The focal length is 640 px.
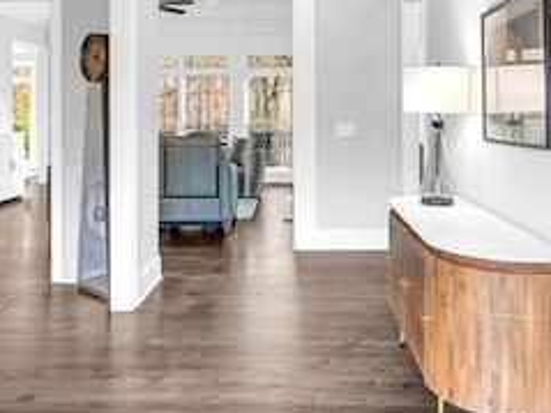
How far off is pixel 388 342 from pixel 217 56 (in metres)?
8.03

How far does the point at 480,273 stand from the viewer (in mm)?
2343

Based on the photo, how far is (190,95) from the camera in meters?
11.0

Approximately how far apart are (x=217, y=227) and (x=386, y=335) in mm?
3081

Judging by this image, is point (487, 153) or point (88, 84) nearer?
point (487, 153)

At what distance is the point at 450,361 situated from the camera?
2.45 meters

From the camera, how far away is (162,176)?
6.40 metres

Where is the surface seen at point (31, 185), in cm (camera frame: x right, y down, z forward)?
(-387, -38, 1023)

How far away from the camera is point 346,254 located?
5.64m

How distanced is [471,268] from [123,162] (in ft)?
8.20

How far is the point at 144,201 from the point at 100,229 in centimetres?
42

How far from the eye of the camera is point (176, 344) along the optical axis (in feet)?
12.0

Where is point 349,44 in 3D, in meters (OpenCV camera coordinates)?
(0.66, -1.46, 5.57)

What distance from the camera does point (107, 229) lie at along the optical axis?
4.36 metres

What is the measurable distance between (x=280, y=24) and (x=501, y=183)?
824cm

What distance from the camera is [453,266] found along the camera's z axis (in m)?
2.42

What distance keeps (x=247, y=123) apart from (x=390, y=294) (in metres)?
7.76

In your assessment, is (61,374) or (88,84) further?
(88,84)

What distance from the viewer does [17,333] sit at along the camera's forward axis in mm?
3856

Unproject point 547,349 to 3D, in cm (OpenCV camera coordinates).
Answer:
(95, 48, 235)
